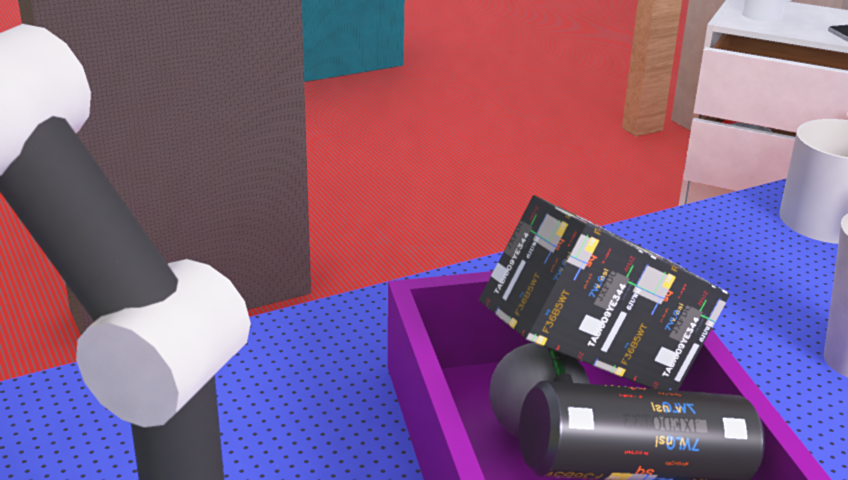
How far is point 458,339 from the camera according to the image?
2.555 feet

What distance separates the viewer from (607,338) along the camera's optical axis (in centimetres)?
65.2

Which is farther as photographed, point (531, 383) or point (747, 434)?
point (531, 383)

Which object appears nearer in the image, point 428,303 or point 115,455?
point 115,455

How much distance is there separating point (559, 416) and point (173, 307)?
22.7cm

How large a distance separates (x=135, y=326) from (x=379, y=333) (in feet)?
1.31

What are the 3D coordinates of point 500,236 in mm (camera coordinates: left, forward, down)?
(-190, 2664, -9)

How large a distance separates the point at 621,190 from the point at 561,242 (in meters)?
2.31

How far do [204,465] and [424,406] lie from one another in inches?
7.73

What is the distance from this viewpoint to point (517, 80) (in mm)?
3584

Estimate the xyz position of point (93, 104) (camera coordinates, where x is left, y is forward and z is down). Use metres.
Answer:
(0.607, 1.975, -0.249)

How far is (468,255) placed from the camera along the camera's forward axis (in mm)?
2580

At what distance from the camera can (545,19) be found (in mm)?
4150

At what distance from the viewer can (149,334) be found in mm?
443

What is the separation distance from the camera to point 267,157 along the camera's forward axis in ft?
7.22

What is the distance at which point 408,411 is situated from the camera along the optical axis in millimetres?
722

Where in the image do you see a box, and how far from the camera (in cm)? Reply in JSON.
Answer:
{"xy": [601, 298], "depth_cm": 64.0}

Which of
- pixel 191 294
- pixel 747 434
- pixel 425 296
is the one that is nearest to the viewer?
pixel 191 294
